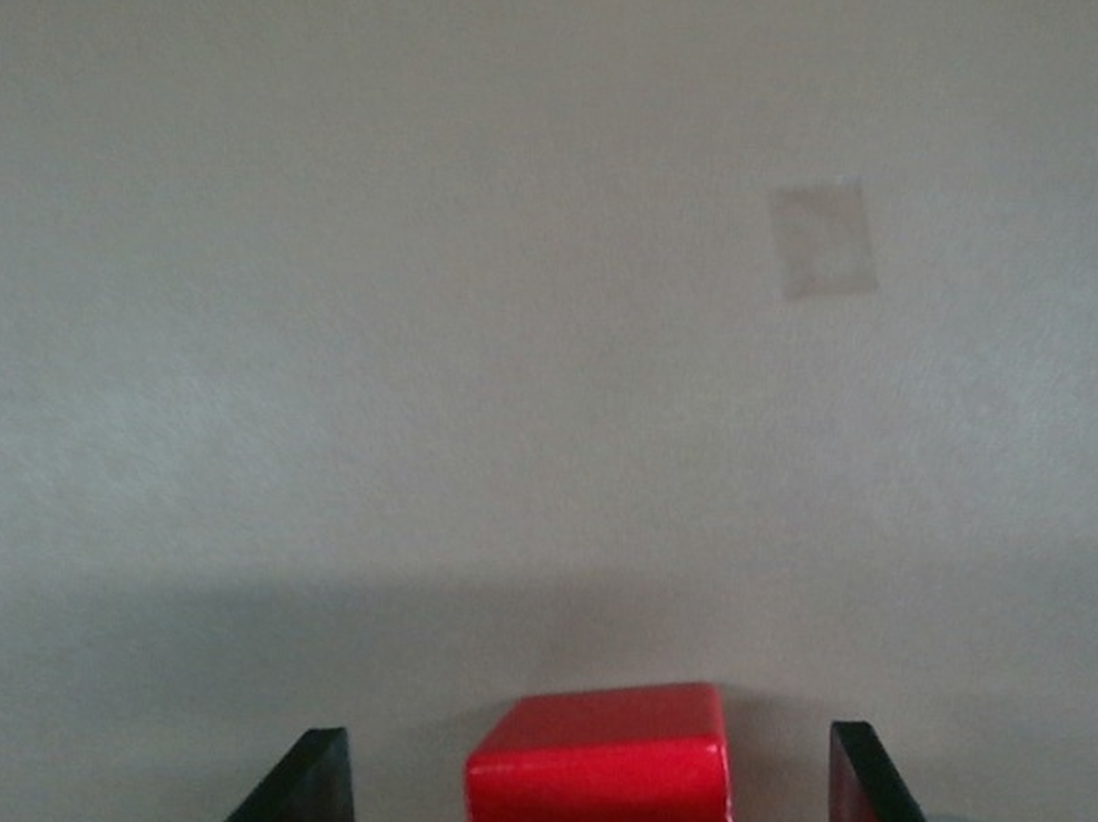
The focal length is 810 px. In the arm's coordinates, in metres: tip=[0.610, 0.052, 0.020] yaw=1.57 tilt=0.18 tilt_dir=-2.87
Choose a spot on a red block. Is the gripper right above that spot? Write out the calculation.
Red block: at (605, 806)
Spot straight below the gripper: (595, 742)
Gap right in the image: about 0.004 m
Gap up in the image: about -0.008 m
Image right, in the arm's axes = (cos(yaw), sin(yaw)) = (cos(1.57), sin(1.57)) = (0.001, 1.000)
Image up, in the arm's axes = (-sin(yaw), cos(yaw)) = (-1.000, 0.001)
Move = gap right * image right + gap up * image up = 0.004 * (0.001, 1.000) + (-0.008) * (-1.000, 0.001) = (0.008, 0.004) m
Target = tip + move = (0.610, 0.052) + (0.008, 0.004) = (0.618, 0.056) m
Length of the move = sqrt(0.008^2 + 0.004^2) = 0.009 m
Lined up (within 0.02 m)? 0.009 < 0.02, so yes
